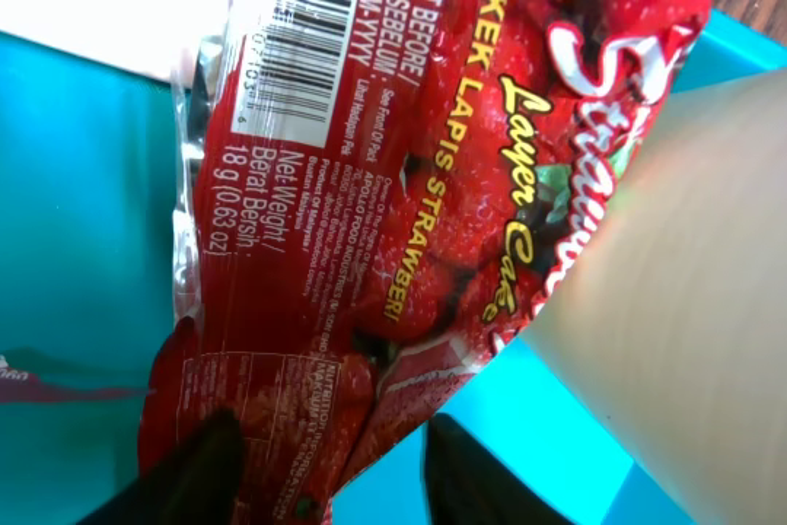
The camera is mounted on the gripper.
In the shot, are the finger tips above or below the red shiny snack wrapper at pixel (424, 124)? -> below
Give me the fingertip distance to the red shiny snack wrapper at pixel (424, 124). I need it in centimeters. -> 6.1
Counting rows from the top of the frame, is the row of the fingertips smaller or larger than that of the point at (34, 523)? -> smaller
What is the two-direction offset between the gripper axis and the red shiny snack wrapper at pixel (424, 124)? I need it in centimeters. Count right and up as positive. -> 1.6, 5.9
